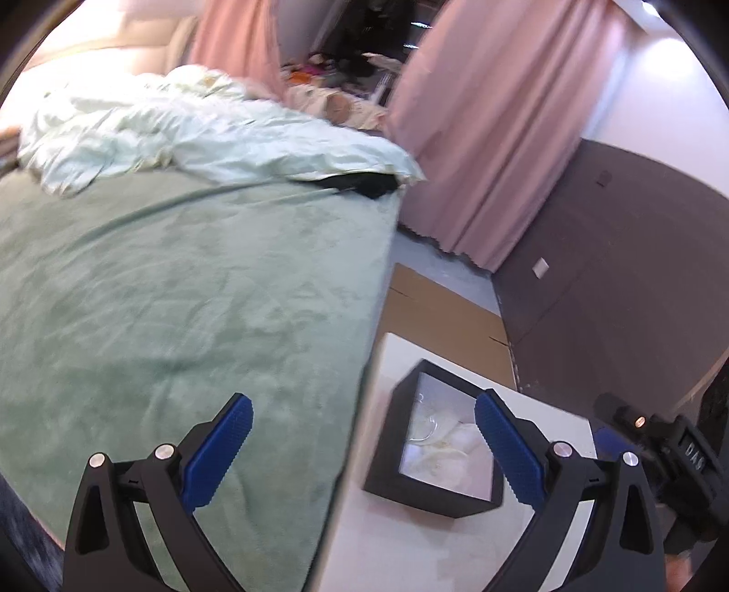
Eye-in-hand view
Query: What distance separates the point at (342,332) from the camera?
Result: 1.1 ft.
Query: Guess how far the point at (505,287) is from the lens.
Result: 5.2 ft.
Query: Order the point at (309,544) and the point at (479,176) by distance to the camera: which is closest?
Result: The point at (309,544).
Query: For the log: distance between the point at (509,368) and the point at (479,176)?
Result: 3.4 ft.
Query: the camera and the point at (517,344) more than 1.8 ft apart?
Result: Yep.
Query: How far is the point at (417,127) from me, looking through this camera?
Result: 4.1 ft.
Query: distance camera the point at (509,368)
Result: 3.9 ft.
